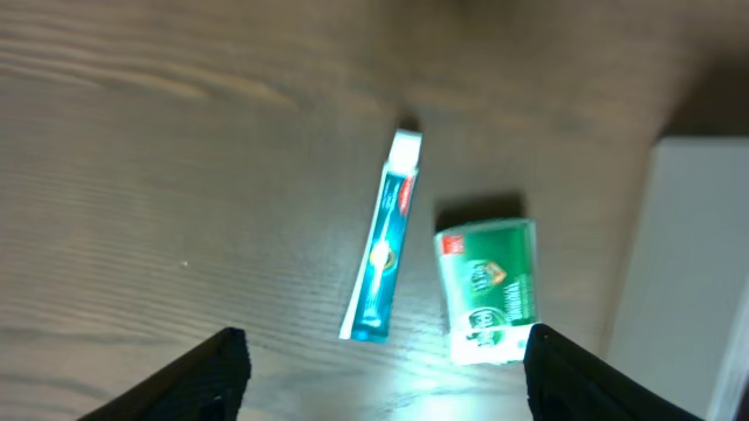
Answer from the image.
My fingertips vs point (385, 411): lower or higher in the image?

higher

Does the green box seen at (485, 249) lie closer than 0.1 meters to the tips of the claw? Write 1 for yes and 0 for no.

0

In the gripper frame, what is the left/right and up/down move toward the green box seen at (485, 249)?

right 0.062 meters, then down 0.044 meters

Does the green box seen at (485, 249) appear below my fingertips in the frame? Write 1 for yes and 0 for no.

0

